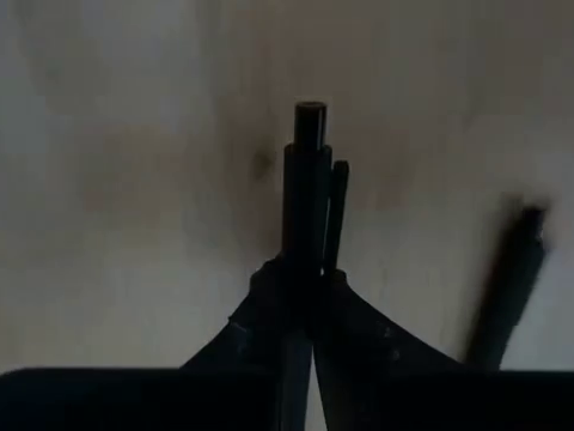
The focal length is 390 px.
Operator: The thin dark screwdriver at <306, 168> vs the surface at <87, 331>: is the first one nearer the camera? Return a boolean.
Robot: true
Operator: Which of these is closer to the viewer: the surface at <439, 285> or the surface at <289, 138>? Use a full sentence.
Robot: For the surface at <439, 285> versus the surface at <289, 138>, closer to the camera is the surface at <289, 138>.
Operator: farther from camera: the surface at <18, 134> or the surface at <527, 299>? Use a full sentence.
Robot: Comparing how far the surface at <18, 134> and the surface at <527, 299> are from the camera, the farther is the surface at <527, 299>.
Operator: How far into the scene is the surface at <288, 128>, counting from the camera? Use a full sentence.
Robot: The distance from the camera to the surface at <288, 128> is 99 millimetres.
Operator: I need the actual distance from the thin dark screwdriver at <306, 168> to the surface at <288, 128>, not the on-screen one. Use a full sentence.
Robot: The segment joining the thin dark screwdriver at <306, 168> and the surface at <288, 128> has a length of 20 millimetres.
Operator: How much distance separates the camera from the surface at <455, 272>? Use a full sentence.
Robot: The range from the camera to the surface at <455, 272> is 120 millimetres.
